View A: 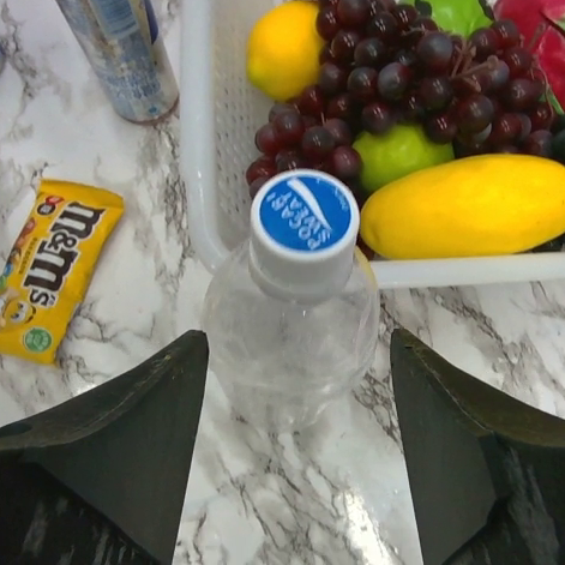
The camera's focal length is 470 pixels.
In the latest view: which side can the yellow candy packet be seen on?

Left

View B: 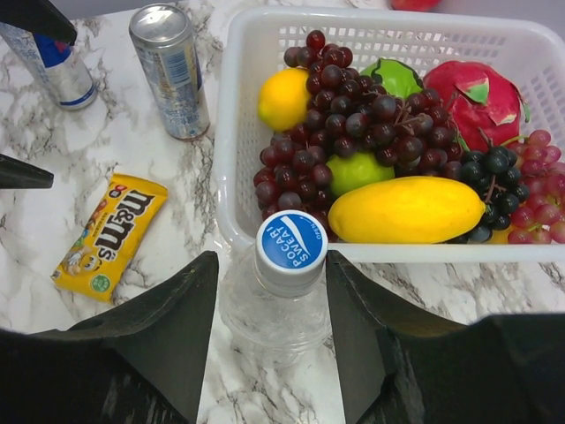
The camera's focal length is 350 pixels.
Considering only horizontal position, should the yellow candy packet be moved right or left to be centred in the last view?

Right

